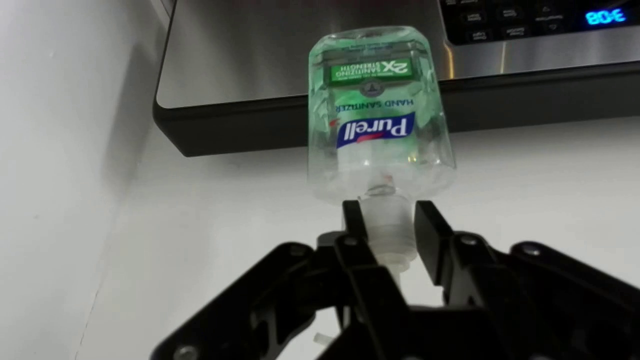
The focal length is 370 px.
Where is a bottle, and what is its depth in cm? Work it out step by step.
Position in the image: (377, 110)
Edges: (308, 155), (453, 155)
Size in pixels = 453 - 308 = 145 px
Physical size ≈ 7.0 cm
Depth = focal length * physical size / size in pixels = 370 * 7.0 / 145 = 17.9 cm
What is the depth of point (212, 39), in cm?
33.0
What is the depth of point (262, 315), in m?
0.094
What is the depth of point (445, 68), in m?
0.286
